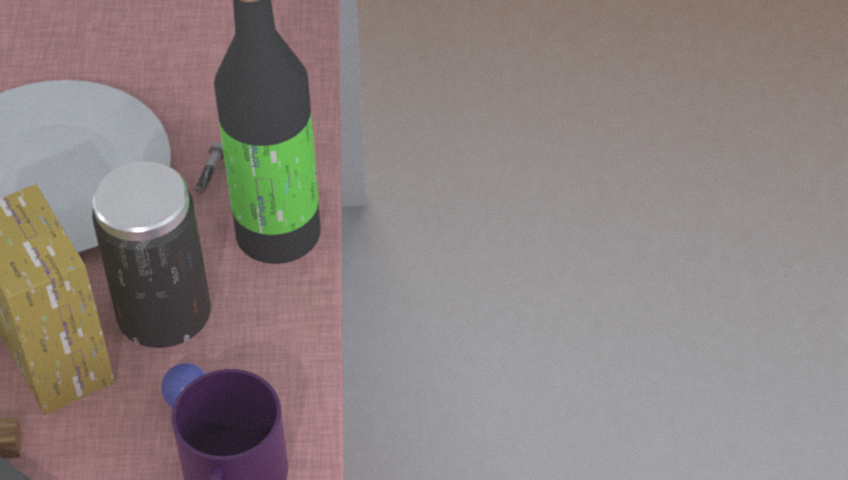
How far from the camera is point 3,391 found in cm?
137.9

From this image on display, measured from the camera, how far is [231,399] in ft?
4.33

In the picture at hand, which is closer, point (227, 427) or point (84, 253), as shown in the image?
point (227, 427)

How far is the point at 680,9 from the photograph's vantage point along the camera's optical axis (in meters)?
2.78

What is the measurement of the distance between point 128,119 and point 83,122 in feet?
0.14

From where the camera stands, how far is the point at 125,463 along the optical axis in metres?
1.33

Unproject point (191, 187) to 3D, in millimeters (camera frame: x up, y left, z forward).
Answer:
(48, 212, 1523)

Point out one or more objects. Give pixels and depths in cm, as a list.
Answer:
- bolt [209, 167]: 152.3 cm
- box [48, 305]: 127.4 cm

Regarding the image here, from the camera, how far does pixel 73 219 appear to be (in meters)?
1.49

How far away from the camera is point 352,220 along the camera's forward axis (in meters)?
2.49

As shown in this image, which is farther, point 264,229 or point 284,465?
point 264,229

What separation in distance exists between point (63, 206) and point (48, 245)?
0.23 meters

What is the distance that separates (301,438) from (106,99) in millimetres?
423

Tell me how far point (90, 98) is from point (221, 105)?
11.38 inches

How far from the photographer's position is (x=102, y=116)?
1.57m

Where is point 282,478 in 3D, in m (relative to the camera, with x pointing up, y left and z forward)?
(-0.187, 0.111, 1.309)

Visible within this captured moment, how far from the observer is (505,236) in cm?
246.7
